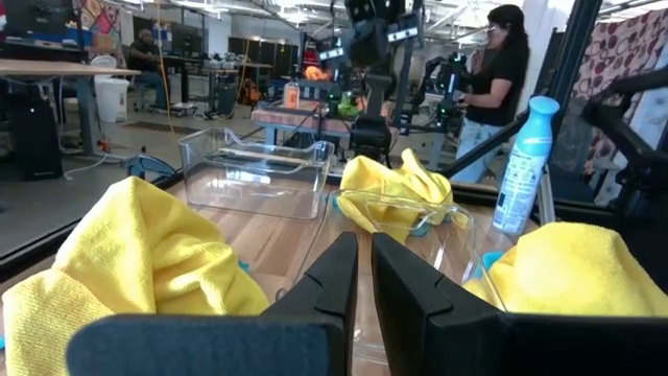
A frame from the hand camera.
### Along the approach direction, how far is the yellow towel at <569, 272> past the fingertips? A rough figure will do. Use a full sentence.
Only counting the approach direction, the yellow towel at <569, 272> is forward of the fingertip plane by 0.15 meters.

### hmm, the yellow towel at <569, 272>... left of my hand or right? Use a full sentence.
For alignment with the yellow towel at <569, 272>, the direction of travel is right.

